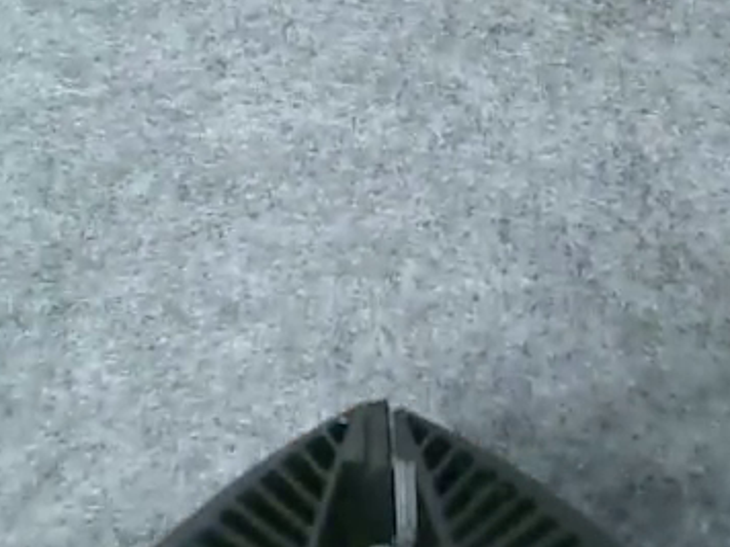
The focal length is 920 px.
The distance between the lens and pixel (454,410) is 19 centimetres.
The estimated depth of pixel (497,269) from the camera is 20 centimetres.
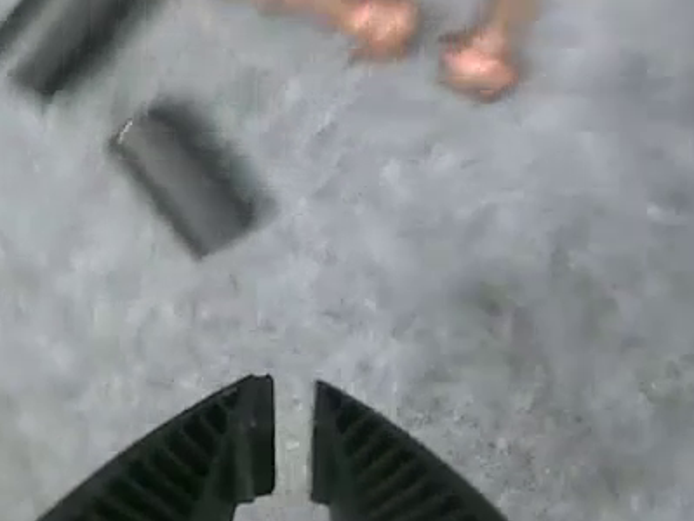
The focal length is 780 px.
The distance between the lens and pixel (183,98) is 18 centimetres.
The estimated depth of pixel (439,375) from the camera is 21 centimetres.
